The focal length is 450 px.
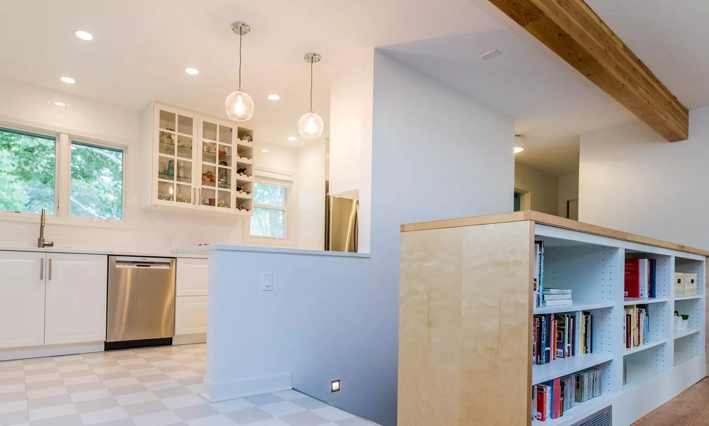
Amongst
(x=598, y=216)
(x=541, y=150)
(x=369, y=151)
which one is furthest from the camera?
(x=541, y=150)

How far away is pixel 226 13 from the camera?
3.02 metres

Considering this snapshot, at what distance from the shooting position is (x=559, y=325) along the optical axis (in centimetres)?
218

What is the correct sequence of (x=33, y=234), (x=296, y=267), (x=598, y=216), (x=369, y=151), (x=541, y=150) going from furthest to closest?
(x=541, y=150), (x=598, y=216), (x=33, y=234), (x=369, y=151), (x=296, y=267)

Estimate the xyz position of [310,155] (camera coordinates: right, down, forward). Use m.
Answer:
(-0.60, -0.79, 6.13)

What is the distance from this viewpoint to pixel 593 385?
7.35 ft

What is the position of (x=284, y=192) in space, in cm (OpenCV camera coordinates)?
(-99, -29, 630)

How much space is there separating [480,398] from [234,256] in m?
1.58

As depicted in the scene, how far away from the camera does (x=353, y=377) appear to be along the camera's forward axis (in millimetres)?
3254

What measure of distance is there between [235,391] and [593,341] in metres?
2.00

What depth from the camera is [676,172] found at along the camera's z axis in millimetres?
4637

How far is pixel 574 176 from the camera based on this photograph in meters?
7.61

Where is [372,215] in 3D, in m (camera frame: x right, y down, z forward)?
(0.14, 0.02, 3.46)

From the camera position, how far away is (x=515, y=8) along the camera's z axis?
249 centimetres

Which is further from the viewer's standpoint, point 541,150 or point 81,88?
point 541,150

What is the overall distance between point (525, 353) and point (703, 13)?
2.77m

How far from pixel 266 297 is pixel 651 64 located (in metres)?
3.58

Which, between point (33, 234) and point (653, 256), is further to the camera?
point (33, 234)

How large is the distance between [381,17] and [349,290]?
1.95 meters

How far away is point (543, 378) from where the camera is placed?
1.75m

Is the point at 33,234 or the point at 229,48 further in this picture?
the point at 33,234

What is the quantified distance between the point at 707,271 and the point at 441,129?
2.60 meters

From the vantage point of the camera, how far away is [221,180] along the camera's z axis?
5074 mm
